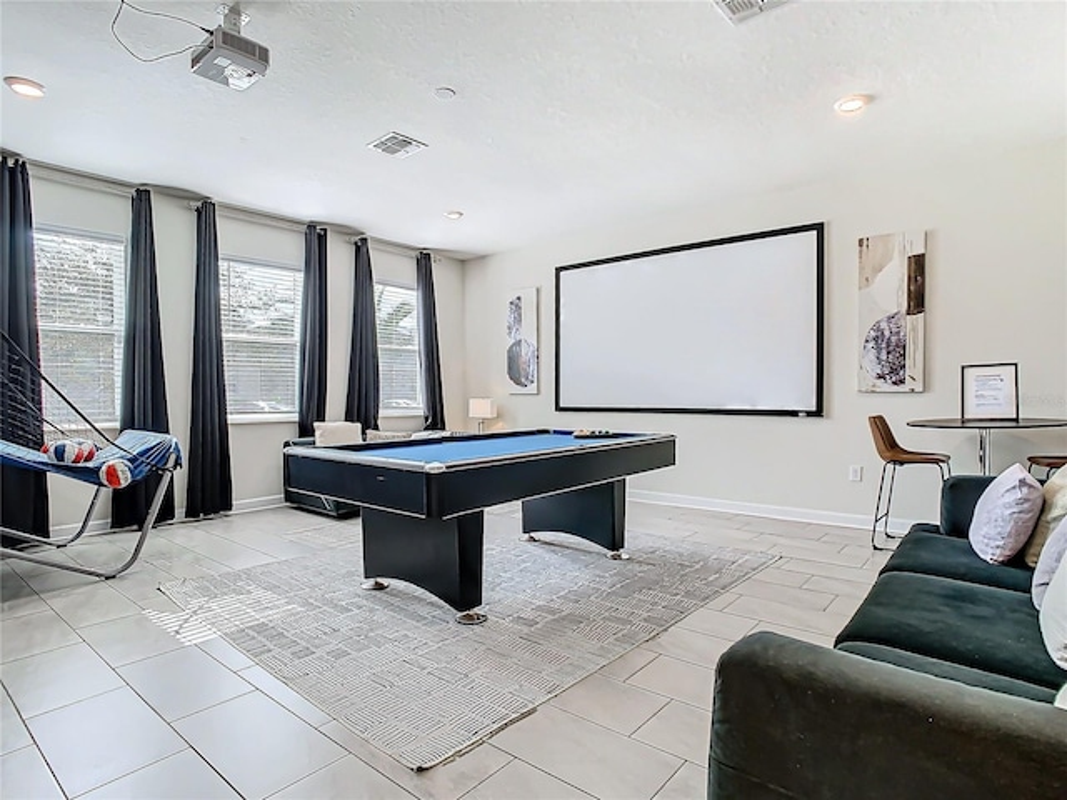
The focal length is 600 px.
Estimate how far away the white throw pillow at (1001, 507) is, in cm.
217.3
